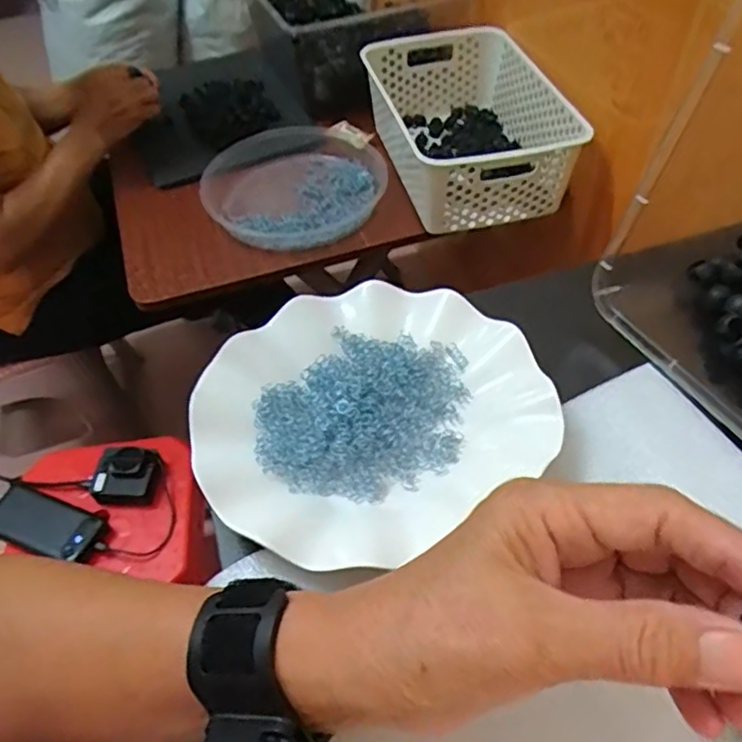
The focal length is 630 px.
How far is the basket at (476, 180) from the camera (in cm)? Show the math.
Endpoints: (388, 157), (583, 116)
Actual size ≈ 26.0 cm
Size in pixels = √((583 - 388)² + (157 - 116)²) = 199 px
Depth = focal length · actual size / size in pixels = 630 · 26.0 / 199 = 82.3 cm
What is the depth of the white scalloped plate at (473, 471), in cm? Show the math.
Endpoints: (189, 423), (564, 423)
Actual size ≈ 20.1 cm
Size in pixels = 564 - 189 = 375 px
Depth = focal length · actual size / size in pixels = 630 · 20.1 / 375 = 33.8 cm
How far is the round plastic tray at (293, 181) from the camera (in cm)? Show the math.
Endpoints: (199, 188), (386, 188)
Actual size ≈ 24.5 cm
Size in pixels = 386 - 199 = 187 px
Depth = focal length · actual size / size in pixels = 630 · 24.5 / 187 = 82.5 cm
